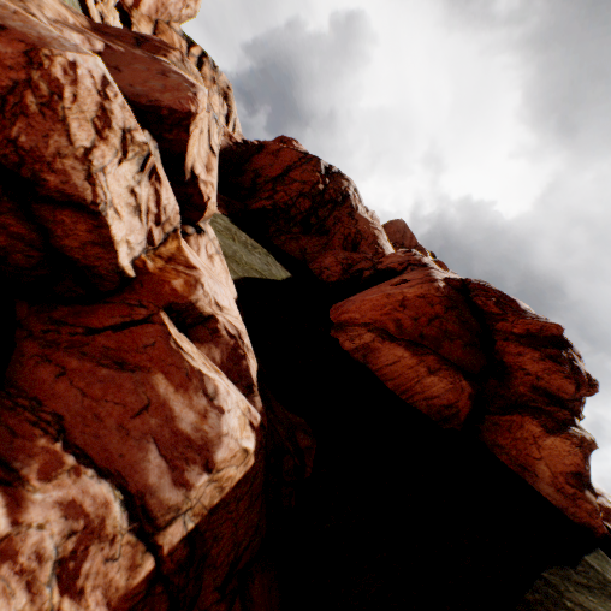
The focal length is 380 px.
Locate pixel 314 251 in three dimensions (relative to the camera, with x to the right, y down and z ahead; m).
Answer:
(0.82, -4.86, 33.52)

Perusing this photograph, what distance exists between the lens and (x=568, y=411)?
17388 mm

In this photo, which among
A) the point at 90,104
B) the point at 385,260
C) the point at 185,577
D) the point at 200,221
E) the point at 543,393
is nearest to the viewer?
the point at 185,577

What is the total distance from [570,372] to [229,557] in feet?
56.6

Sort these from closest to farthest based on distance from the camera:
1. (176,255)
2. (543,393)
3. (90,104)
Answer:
(90,104) → (176,255) → (543,393)

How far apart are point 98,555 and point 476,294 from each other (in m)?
19.7

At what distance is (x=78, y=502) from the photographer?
659 cm

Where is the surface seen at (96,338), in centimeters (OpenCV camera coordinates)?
(-473, 70, 882)

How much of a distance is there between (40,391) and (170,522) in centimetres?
351

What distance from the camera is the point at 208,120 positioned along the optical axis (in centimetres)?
1455

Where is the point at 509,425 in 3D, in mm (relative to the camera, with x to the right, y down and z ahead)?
(8909, 5117, 17295)

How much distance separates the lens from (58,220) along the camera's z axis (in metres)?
8.42

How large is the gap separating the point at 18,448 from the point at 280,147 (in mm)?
36481

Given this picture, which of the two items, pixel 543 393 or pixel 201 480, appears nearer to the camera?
pixel 201 480

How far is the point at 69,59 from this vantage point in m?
8.10

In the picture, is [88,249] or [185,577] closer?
[185,577]

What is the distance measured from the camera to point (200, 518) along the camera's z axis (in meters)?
7.97

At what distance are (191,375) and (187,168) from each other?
24.4 feet

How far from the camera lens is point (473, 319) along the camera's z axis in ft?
67.1

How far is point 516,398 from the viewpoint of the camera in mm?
18347

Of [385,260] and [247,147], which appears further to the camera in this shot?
[247,147]

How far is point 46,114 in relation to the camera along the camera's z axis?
785cm

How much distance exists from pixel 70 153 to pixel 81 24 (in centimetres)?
827
